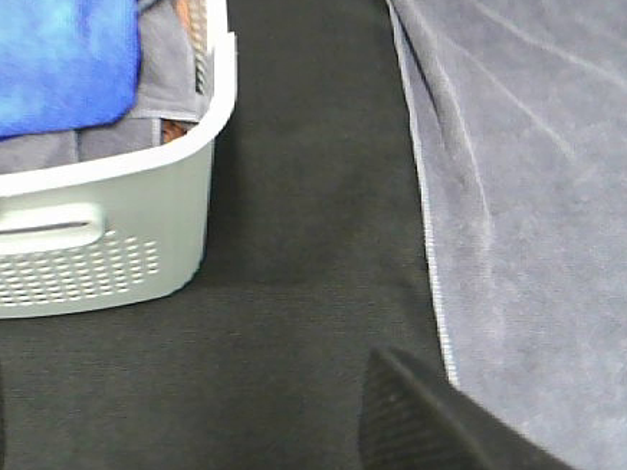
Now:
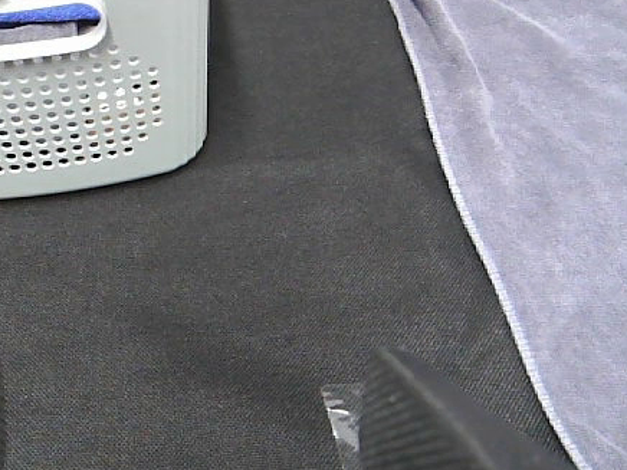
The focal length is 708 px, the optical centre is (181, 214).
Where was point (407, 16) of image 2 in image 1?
[420, 108]
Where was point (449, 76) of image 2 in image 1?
[454, 197]
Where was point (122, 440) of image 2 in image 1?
out of view
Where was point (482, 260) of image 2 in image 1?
hidden
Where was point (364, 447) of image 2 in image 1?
on the gripper
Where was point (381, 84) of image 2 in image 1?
[385, 198]
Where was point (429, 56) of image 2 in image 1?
[436, 166]
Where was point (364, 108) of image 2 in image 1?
[364, 228]
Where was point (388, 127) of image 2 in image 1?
[386, 254]
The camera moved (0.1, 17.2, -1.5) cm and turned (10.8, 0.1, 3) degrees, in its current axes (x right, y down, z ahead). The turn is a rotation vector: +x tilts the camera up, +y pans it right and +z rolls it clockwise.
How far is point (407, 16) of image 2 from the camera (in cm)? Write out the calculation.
Match in image 1: (420, 108)
Lens distortion: small
Without the rotation = (420, 108) rotated by (-10.8, -0.1, -3) degrees = (413, 230)
Shift in y = 230 − 16 = 214 px
Pixels from centre = 230 − 214 = 16 px
Depth = (focal length × move down − pixels from centre × move ahead) / shift = (708 × 17.2 − 16 × (-1.5)) / 214 = (12177.6 − (-24)) / 214 = 12201.6 / 214 = 57.0 cm
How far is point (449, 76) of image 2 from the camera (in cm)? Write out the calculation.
Match in image 1: (454, 197)
Lens distortion: small
Without the rotation = (454, 197) rotated by (-10.8, -0.1, -3) degrees = (458, 317)
Shift in y = 317 − 76 = 241 px
Pixels from centre = 317 − 214 = 103 px
Depth = (focal length × move down − pixels from centre × move ahead) / shift = (708 × 17.2 − 103 × (-1.5)) / 241 = (12177.6 − (-154.5)) / 241 = 12332.1 / 241 = 51.2 cm
